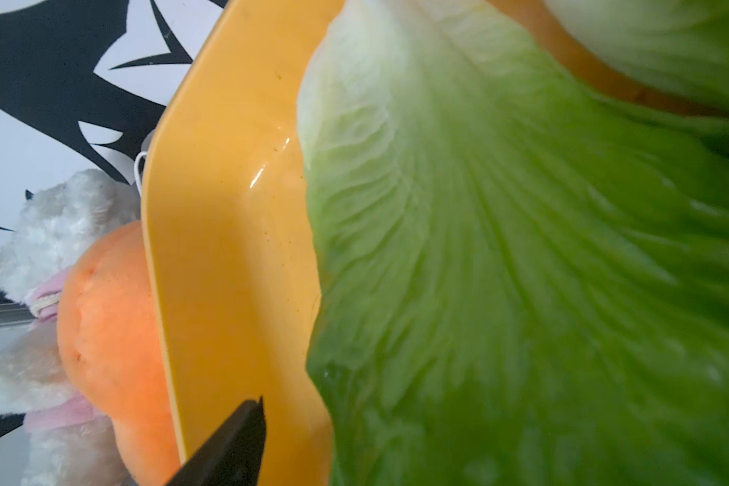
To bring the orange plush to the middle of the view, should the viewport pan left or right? left
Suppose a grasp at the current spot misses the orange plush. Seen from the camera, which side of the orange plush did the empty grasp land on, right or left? right
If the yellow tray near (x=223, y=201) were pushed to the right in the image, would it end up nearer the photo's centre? yes
